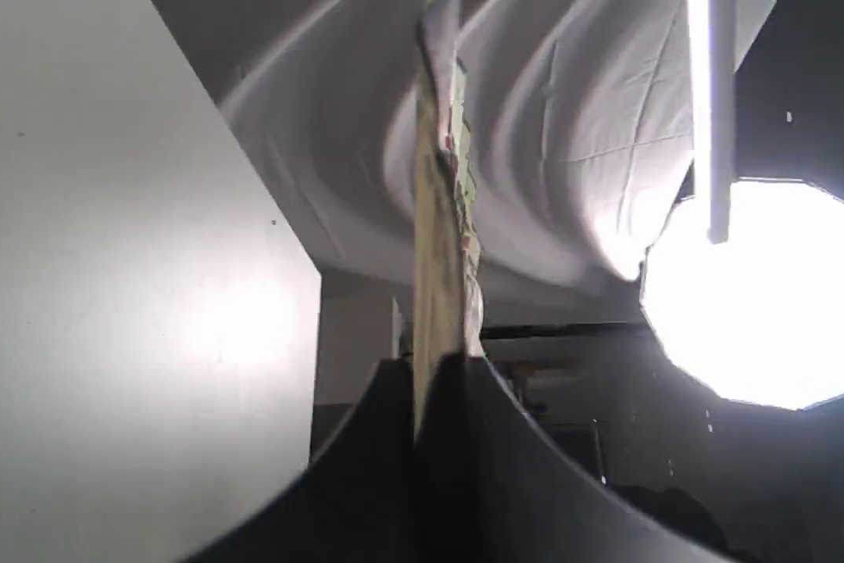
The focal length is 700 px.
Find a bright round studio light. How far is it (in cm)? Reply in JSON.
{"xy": [775, 307], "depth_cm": 250.1}
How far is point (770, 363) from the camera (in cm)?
247.3
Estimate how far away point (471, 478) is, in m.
0.08
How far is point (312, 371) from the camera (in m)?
0.84
